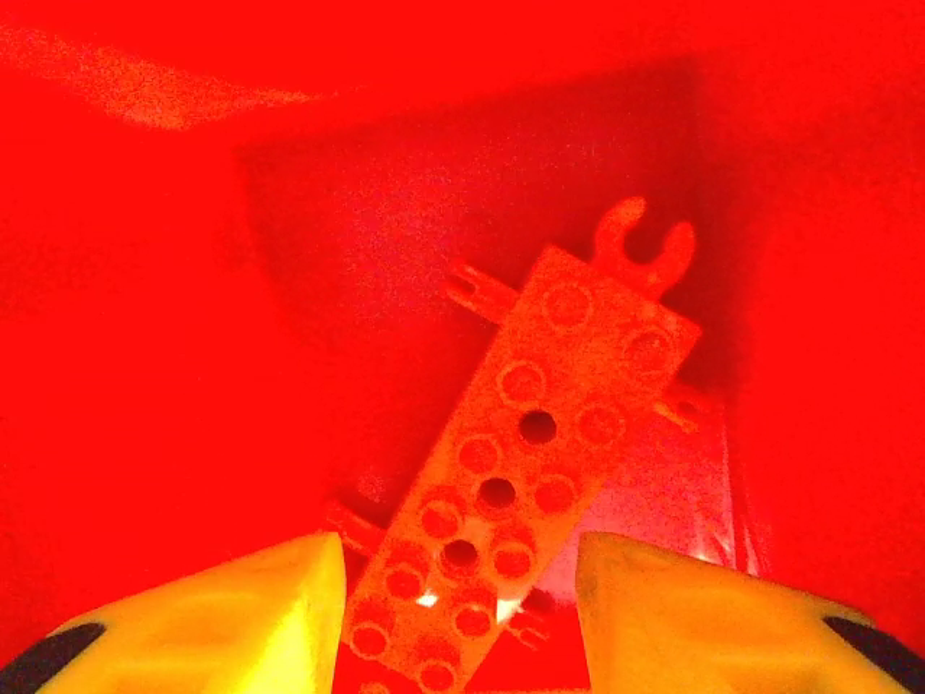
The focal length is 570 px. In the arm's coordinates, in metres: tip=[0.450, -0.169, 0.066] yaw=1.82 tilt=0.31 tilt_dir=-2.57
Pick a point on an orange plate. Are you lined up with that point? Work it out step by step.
Orange plate: pixel (528, 463)
Where the gripper would land: (468, 508)
Gap right in the image ≈ 0.012 m
Gap up in the image ≈ 0.009 m
Image right, in the arm's axes = (cos(yaw), sin(yaw)) = (cos(1.82), sin(1.82)) = (-0.247, 0.969)
Image up, in the arm's axes = (-sin(yaw), cos(yaw)) = (-0.969, -0.247)
Move = gap right · image right + gap up · image up = 0.012 · (-0.247, 0.969) + 0.009 · (-0.969, -0.247) = (-0.012, 0.009) m
Target = tip + move = (0.450, -0.169) + (-0.012, 0.009) = (0.438, -0.160) m
Length of the move = √((-0.012)² + 0.009²) = 0.015 m
Lined up (within 0.02 m)? 0.015 < 0.02, so yes
